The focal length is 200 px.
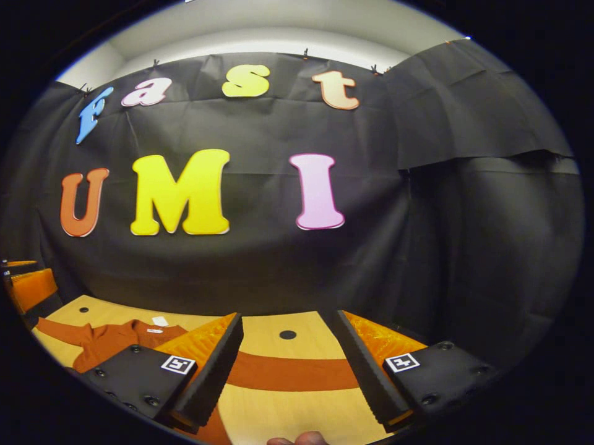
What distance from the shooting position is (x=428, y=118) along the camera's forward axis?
581 millimetres

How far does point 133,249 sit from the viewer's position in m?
0.54

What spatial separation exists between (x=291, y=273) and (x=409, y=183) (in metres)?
0.69

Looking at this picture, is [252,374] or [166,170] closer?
[252,374]

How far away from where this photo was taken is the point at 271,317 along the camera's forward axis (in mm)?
655

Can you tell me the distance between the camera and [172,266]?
57.6 cm

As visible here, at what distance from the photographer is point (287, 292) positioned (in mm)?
690

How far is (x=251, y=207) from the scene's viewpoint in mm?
653

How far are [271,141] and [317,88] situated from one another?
438mm

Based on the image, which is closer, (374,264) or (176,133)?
(176,133)

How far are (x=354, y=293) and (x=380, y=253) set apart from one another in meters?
0.22

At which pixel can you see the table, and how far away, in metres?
[263,330], 0.559 metres

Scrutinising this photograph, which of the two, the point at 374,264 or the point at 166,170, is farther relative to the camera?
the point at 374,264

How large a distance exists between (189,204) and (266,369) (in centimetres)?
61.5

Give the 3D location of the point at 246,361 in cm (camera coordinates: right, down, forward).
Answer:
(-12.8, 41.4, 38.6)

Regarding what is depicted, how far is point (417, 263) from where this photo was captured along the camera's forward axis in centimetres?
73.1

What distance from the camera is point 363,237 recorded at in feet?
2.51

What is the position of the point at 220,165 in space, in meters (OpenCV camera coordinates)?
(-0.262, -0.227, 0.627)
